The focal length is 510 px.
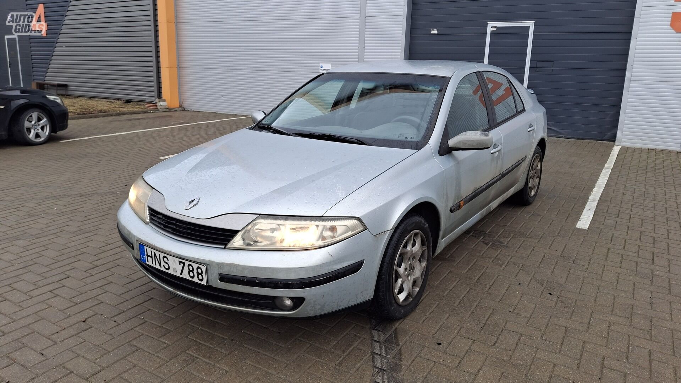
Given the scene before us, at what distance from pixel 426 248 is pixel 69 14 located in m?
18.0

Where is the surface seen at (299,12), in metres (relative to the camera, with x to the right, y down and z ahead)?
(-1.03, -4.54, 12.99)

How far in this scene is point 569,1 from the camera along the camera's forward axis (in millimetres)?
9875

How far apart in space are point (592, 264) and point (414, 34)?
860cm

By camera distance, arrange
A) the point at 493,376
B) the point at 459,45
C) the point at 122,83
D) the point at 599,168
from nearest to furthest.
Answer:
1. the point at 493,376
2. the point at 599,168
3. the point at 459,45
4. the point at 122,83

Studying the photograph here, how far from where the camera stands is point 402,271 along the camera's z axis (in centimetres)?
318

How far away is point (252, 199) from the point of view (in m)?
2.80

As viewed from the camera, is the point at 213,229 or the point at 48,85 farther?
the point at 48,85

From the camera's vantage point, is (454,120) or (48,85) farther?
(48,85)

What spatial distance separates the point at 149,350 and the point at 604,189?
586cm

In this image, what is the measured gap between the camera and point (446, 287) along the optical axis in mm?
3750

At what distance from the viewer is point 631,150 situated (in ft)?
30.9

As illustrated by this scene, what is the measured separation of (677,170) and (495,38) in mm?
4501

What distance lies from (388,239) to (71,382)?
1822 mm

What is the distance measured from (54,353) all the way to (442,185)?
254 centimetres

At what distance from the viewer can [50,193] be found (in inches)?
241

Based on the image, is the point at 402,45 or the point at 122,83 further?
the point at 122,83

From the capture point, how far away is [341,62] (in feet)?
41.1

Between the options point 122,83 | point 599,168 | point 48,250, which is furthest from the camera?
point 122,83

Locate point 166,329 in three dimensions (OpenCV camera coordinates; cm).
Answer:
(-107, 85, 315)

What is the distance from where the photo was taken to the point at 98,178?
6875 mm

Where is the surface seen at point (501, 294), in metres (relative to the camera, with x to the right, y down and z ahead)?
(1.15, 0.73, 3.65)

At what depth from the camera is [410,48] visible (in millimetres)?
11828
